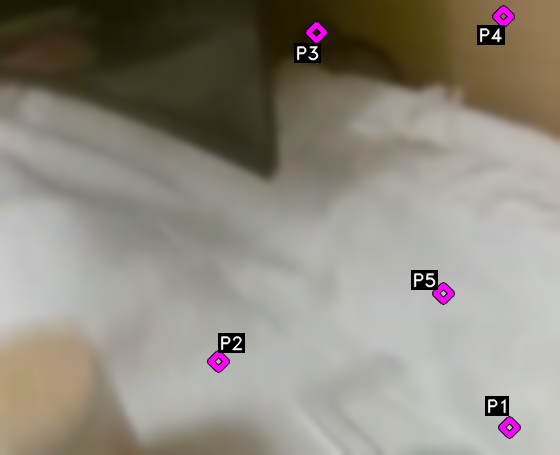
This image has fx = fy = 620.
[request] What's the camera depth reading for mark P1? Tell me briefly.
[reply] Mark P1 sits about 0.299 meters away.
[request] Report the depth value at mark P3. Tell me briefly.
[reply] About 0.481 meters.
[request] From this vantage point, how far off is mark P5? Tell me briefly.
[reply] 0.352 meters from the camera.
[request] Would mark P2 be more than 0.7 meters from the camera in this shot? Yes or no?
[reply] No
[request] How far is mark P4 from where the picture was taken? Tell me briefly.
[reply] I'd estimate 0.352 meters.
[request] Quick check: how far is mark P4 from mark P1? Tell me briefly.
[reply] I get 0.237 meters.
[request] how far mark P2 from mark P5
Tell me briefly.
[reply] ~0.139 meters
